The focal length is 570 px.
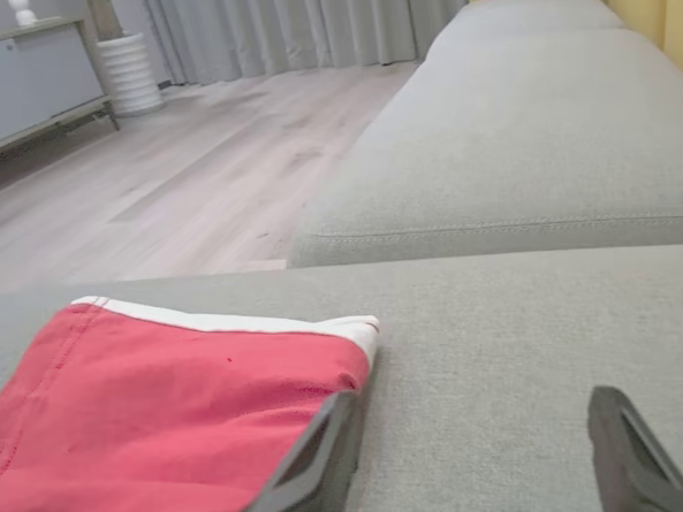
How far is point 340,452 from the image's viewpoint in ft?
0.302

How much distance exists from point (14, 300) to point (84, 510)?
0.372 m

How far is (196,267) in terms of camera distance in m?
1.478

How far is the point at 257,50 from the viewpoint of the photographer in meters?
3.886

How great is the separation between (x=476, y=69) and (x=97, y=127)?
266.9 cm

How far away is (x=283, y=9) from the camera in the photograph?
12.283 ft

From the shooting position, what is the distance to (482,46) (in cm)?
133.0

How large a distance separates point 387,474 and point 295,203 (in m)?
1.544

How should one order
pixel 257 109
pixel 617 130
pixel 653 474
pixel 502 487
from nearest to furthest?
pixel 653 474 < pixel 502 487 < pixel 617 130 < pixel 257 109

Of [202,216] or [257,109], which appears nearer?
[202,216]

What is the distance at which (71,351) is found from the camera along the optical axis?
11.20 inches

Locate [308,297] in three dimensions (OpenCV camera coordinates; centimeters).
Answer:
(-2.2, 3.0, 41.2)

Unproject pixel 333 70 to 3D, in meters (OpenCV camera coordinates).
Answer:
(-0.022, -1.085, 3.724)

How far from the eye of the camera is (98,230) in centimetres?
186.6

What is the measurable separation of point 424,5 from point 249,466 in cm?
362.8

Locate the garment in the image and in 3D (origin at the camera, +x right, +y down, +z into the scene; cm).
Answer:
(145, 430), at (-8.3, 7.6, 25.6)

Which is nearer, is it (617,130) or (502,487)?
(502,487)

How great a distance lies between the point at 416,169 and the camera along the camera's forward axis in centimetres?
67.4
